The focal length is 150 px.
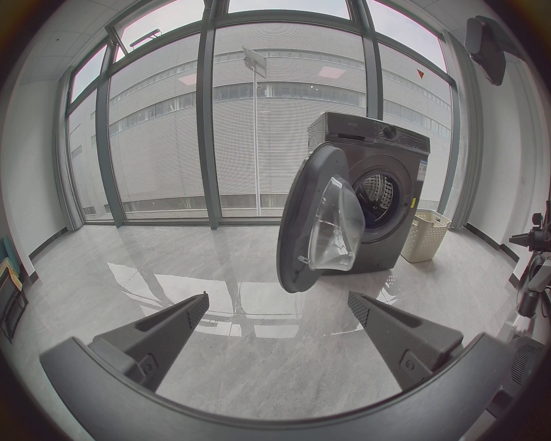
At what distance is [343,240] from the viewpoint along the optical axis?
329mm

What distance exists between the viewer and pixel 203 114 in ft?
3.150

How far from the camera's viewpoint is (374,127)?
47.8cm

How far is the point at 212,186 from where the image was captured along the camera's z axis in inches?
49.81

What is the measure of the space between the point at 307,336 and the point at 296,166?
1234 mm

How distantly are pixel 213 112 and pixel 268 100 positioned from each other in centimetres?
48.9

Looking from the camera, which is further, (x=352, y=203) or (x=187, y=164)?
(x=187, y=164)

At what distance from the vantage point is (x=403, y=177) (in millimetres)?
564

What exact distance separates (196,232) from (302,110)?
1.447 m

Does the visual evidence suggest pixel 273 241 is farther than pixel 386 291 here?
Yes

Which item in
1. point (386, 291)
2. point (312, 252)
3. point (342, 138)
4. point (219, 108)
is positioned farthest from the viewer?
point (219, 108)

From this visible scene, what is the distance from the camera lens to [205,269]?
880 millimetres

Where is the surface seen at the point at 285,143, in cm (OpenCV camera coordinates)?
(9.5, -66.3, 119.7)

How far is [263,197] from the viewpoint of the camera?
1411 mm

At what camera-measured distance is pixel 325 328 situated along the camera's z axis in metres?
0.541

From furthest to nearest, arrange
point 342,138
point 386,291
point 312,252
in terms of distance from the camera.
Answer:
point 386,291 > point 342,138 > point 312,252

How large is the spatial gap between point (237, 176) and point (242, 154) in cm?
19.8

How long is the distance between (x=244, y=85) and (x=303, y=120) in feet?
1.944

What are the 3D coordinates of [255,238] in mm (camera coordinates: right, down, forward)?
(-161, 156, 1231)

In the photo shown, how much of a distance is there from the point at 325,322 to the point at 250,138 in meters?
1.388

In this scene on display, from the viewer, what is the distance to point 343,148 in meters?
0.530

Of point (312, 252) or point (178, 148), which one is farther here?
point (178, 148)

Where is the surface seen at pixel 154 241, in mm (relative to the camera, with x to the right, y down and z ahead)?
(-1116, 201, 1146)
